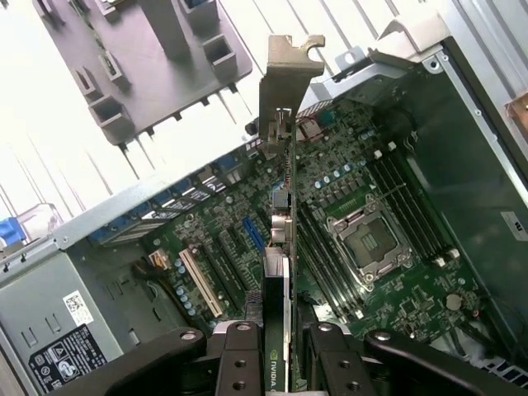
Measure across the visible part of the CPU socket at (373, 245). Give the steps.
Actual size: about 8.4 cm
Endpoints: (354, 212), (388, 272)
Size in pixels = sqrt((388 - 354)^2 + (272 - 212)^2) = 69 px
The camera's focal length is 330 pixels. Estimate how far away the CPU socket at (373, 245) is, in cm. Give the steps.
Depth = focal length * actual size / size in pixels = 330 * 8.4 / 69 = 40.2 cm
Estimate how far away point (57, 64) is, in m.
0.42
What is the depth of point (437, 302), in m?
0.40
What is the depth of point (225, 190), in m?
0.40
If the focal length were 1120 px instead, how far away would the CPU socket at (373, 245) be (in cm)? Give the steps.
Depth = focal length * actual size / size in pixels = 1120 * 8.4 / 69 = 136.3 cm
